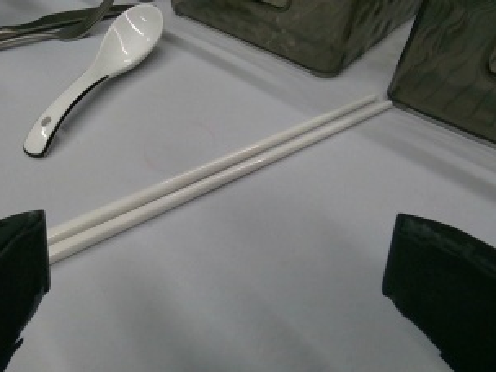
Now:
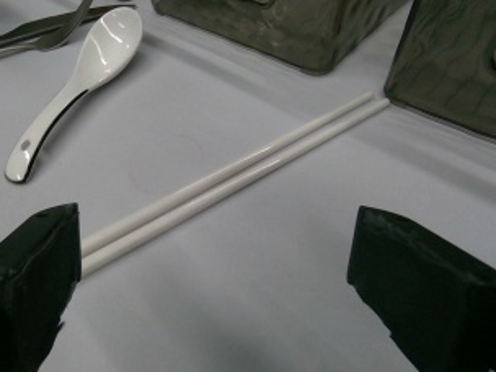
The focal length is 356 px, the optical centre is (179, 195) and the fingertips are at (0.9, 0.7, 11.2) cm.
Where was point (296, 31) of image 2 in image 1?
[308, 37]
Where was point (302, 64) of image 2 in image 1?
[312, 66]
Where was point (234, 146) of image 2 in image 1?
[244, 134]
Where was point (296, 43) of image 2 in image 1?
[307, 47]
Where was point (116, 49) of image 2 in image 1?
[137, 41]
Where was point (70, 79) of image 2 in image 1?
[92, 65]
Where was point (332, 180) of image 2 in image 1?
[336, 170]
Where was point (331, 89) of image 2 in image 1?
[337, 90]
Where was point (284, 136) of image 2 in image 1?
[292, 128]
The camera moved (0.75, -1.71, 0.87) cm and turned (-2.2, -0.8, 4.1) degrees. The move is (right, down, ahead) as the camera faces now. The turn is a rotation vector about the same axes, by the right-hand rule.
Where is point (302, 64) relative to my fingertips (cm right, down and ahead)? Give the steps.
Same point in image 1: (312, 66)
Lens distortion: small
Without the rotation = (312, 66) rotated by (2.2, 0.8, -4.1) degrees = (310, 40)
Disparity in y = 40 - 64 = -24 px
Pixels from centre = 40 - 195 = -155 px
Depth = (focal length * move down - pixels from centre * move ahead) / disparity = (356 * (-1.71) - (-155) * 0.87) / (-24) = (-608.76 - (-134.85)) / (-24) = -473.91 / (-24) = 19.7 cm
Right of the camera = (x - centre x) * depth / focal length = (302 - 179) * 19.7 / 356 = 6.8 cm
Down from the camera = (y - centre y) * depth / focal length = (64 - 195) * 19.7 / 356 = -7.2 cm
Offset = (right, down, depth) - fingertips = (6.8, -7.2, 19.7) - (0.9, 0.7, 11.2) = (5.9, -7.9, 8.5) cm
If I closed now, would that point be between the fingertips? no
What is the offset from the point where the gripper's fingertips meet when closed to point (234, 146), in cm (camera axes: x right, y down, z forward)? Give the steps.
Same point in image 1: (244, 134)
Lens distortion: small
Without the rotation = (244, 134) rotated by (2.2, 0.8, -4.1) degrees = (245, 115)
Disparity in y = 115 - 146 = -31 px
Pixels from centre = 115 - 195 = -80 px
Depth = (focal length * move down - pixels from centre * move ahead) / disparity = (356 * (-1.71) - (-80) * 0.87) / (-31) = (-608.76 - (-69.6)) / (-31) = -539.16 / (-31) = 17.4 cm
Right of the camera = (x - centre x) * depth / focal length = (234 - 179) * 17.4 / 356 = 2.7 cm
Down from the camera = (y - centre y) * depth / focal length = (146 - 195) * 17.4 / 356 = -2.4 cm
Offset = (right, down, depth) - fingertips = (2.7, -2.4, 17.4) - (0.9, 0.7, 11.2) = (1.8, -3.1, 6.2) cm
If I closed now, would that point be between the fingertips? no
